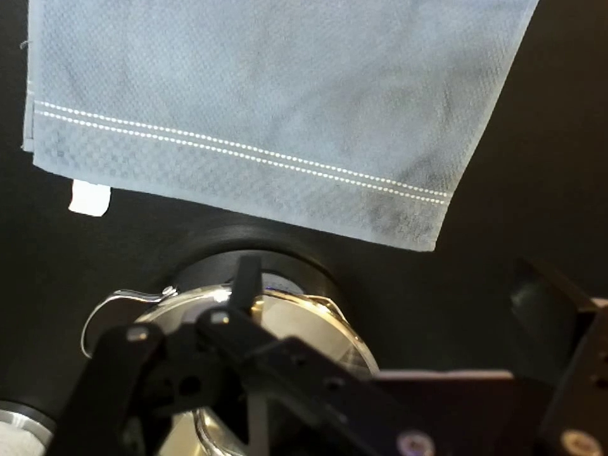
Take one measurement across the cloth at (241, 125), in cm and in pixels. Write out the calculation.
True span: about 43.5 cm
Endpoints: (25, 125), (484, 125)
Apparent span = 484 - 25 = 459 px
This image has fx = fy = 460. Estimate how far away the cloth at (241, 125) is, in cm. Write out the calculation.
Depth = focal length * true span / apparent span = 460 * 43.5 / 459 = 43.6 cm
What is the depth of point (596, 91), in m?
0.438
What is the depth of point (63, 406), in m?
0.547
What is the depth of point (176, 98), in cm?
43.1
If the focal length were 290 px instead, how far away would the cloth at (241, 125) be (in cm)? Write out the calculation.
Depth = focal length * true span / apparent span = 290 * 43.5 / 459 = 27.5 cm
